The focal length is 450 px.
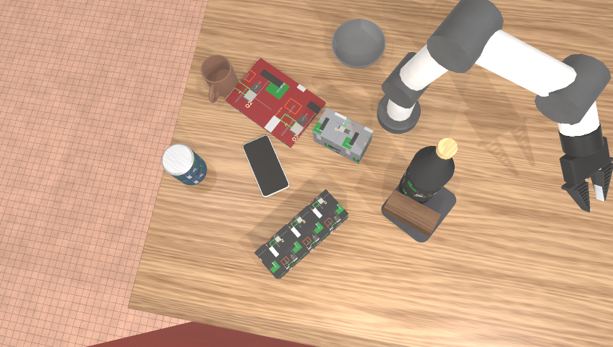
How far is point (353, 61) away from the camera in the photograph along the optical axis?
3.749ft

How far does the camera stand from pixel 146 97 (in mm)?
2094

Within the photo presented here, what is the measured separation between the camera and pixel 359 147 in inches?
39.94

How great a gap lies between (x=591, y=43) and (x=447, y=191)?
54.8 centimetres

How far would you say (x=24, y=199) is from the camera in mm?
2017

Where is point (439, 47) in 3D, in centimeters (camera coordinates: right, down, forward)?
(19.9, -18.8, 67.5)

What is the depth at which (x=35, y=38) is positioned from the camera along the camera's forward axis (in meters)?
2.216

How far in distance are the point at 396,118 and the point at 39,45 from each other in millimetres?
1966

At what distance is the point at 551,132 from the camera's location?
1.066 meters

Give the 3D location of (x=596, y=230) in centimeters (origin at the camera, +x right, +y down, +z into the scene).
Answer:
(64.6, 12.6, 100.5)

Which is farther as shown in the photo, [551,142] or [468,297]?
[551,142]

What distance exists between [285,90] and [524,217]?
637 millimetres

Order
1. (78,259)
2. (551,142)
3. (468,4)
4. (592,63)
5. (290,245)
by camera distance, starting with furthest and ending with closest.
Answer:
(78,259), (551,142), (290,245), (592,63), (468,4)

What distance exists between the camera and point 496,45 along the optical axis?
66.4 centimetres

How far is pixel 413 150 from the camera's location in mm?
1080

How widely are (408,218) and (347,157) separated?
229mm

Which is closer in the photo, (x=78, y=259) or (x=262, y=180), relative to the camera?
(x=262, y=180)
